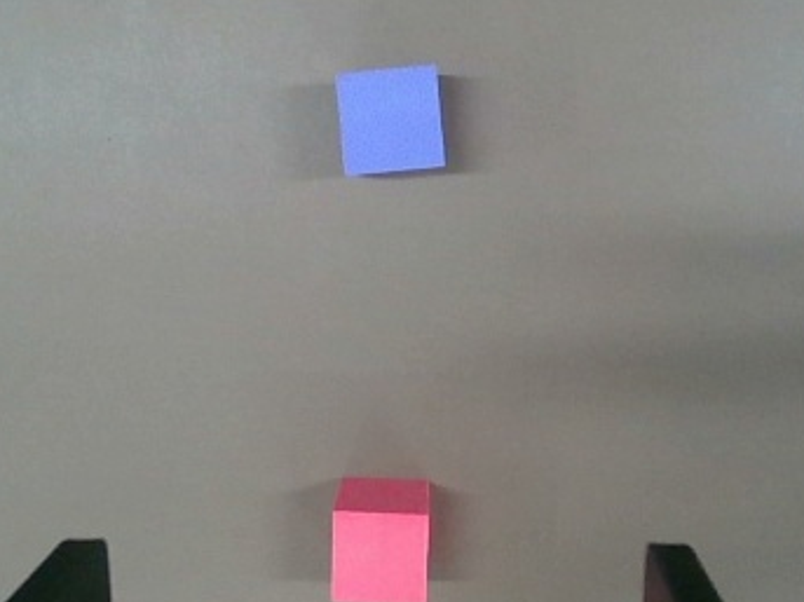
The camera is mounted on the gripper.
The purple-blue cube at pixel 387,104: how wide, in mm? About 58 mm.
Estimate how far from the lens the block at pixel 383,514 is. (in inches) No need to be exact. Around 22 in.
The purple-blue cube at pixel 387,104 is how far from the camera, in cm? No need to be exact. It's roughly 54 cm from the lens.
